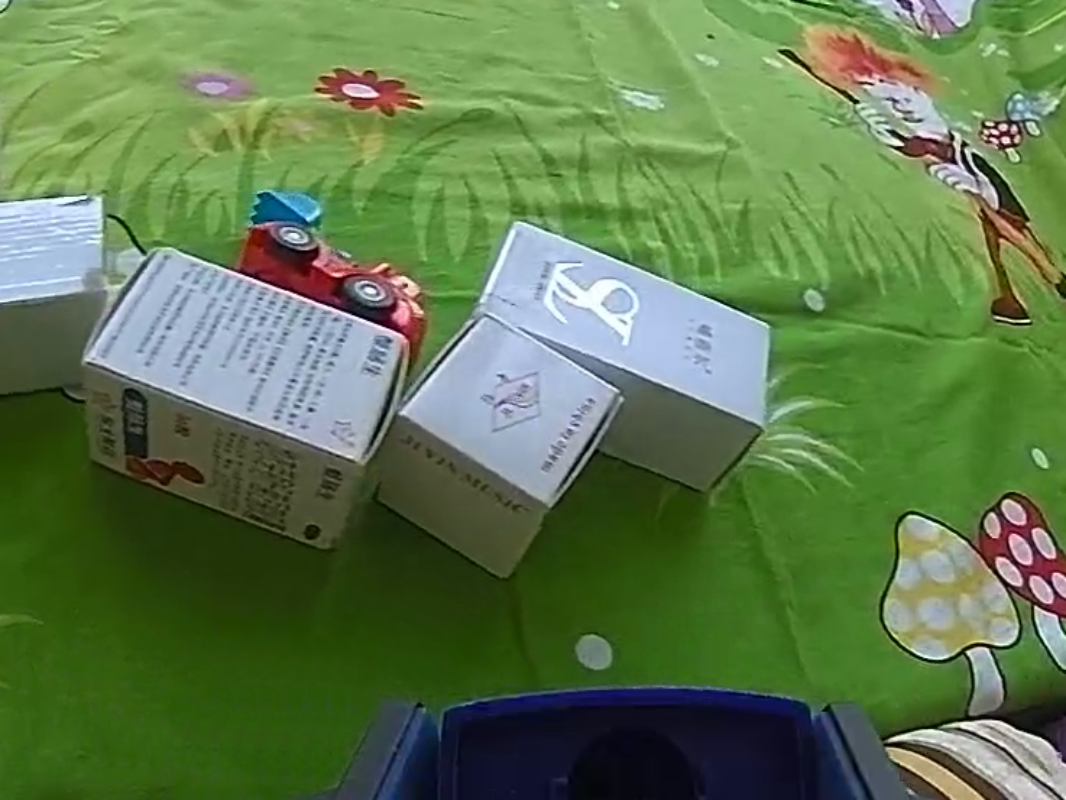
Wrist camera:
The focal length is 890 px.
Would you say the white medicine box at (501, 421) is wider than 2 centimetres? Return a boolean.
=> true
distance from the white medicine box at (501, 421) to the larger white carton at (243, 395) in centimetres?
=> 5.8
